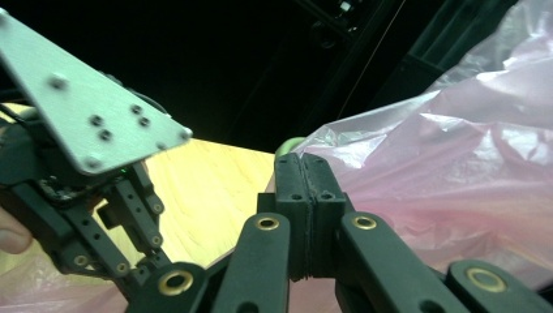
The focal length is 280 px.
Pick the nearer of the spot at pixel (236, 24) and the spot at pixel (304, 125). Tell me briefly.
The spot at pixel (236, 24), it seems.
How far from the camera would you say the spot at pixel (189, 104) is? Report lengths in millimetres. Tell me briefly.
1238mm.
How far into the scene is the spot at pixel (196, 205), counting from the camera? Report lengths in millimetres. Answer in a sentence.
The spot at pixel (196, 205) sits about 436mm away.
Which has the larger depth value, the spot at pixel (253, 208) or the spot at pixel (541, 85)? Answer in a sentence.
The spot at pixel (253, 208) is further.
